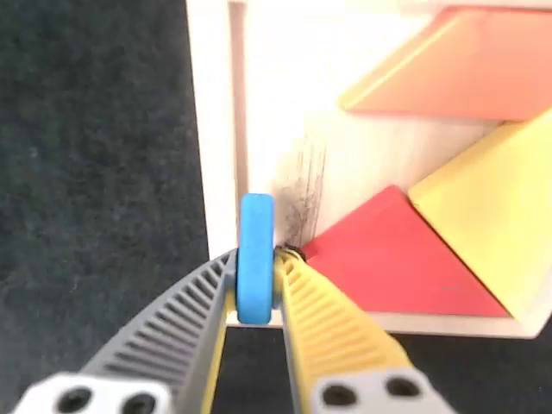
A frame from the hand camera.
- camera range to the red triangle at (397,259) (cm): 12.9
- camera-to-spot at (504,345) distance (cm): 15.0
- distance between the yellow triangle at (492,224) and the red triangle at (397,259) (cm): 3.0
